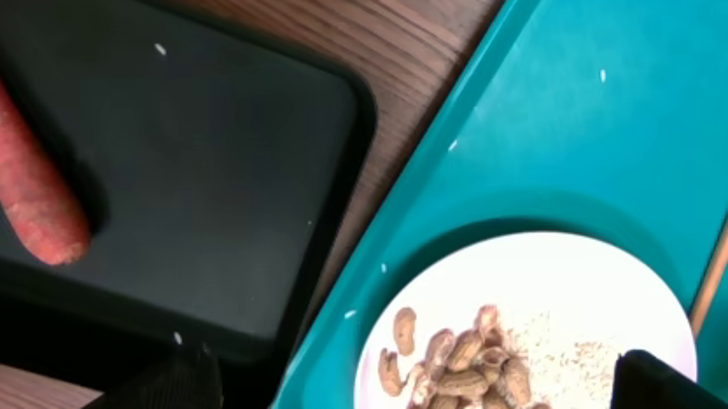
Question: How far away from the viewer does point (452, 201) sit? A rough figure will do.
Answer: Roughly 0.30 m

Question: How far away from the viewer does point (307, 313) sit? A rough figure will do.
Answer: Roughly 0.31 m

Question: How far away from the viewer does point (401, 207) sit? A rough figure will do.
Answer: Roughly 0.29 m

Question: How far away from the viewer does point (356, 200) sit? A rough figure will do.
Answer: Roughly 0.30 m

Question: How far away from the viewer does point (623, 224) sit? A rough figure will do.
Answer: Roughly 0.30 m

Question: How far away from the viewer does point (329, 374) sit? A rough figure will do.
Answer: Roughly 0.33 m

